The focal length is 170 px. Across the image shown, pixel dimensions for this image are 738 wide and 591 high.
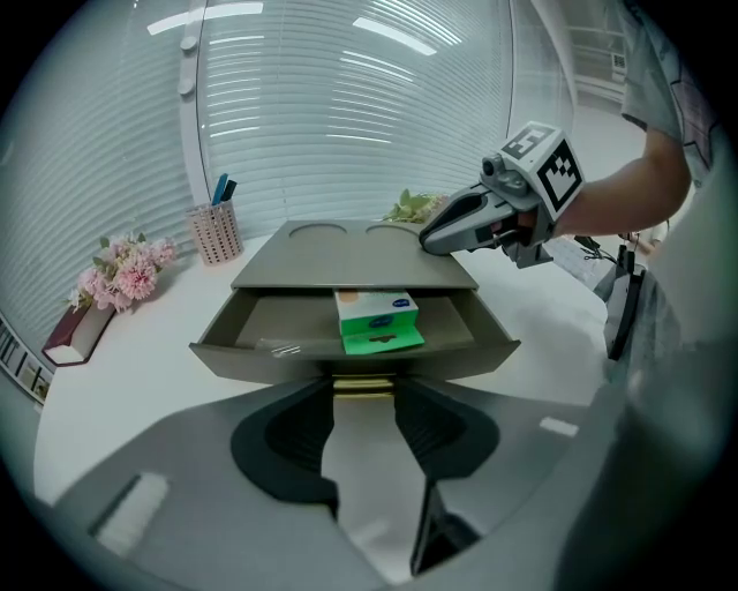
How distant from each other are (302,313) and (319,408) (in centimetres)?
8.9

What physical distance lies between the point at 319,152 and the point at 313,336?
40.8 cm

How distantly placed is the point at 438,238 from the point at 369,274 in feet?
0.311

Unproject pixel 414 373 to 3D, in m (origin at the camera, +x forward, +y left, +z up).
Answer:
(0.105, -0.032, -0.053)

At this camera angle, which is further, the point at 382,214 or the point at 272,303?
the point at 382,214

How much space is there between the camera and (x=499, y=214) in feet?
0.452

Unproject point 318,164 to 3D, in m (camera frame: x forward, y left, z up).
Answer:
(0.342, 0.108, 0.298)

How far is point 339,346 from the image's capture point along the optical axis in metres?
0.133

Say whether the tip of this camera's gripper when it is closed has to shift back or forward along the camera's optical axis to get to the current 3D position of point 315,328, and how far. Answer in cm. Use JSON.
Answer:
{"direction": "forward", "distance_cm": 3.2}

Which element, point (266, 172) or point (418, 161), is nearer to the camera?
point (266, 172)

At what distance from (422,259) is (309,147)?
1.192 feet

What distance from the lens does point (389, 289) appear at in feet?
0.459

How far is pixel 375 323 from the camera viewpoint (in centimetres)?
13.3

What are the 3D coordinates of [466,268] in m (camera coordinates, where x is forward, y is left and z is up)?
(0.289, -0.185, 0.044)

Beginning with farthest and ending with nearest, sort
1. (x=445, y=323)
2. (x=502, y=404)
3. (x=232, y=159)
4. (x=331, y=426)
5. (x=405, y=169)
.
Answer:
(x=405, y=169)
(x=232, y=159)
(x=445, y=323)
(x=331, y=426)
(x=502, y=404)

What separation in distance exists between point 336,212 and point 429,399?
46.2 cm

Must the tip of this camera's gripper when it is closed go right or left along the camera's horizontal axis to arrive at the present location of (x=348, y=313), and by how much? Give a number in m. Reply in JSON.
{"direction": "left", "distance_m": 0.020}

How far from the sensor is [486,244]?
0.536 feet

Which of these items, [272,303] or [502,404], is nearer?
[502,404]

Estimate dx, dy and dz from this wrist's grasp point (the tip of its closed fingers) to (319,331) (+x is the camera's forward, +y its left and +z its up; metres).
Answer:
(0.031, 0.046, 0.020)

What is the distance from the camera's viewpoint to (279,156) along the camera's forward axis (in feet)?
0.957

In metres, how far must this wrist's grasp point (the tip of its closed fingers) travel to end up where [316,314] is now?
0.074

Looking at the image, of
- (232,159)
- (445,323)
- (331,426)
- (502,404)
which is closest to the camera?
(502,404)

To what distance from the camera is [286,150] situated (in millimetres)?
291

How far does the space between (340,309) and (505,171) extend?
0.232 m

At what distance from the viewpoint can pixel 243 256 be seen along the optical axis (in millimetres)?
270

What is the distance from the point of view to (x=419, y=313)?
0.156m
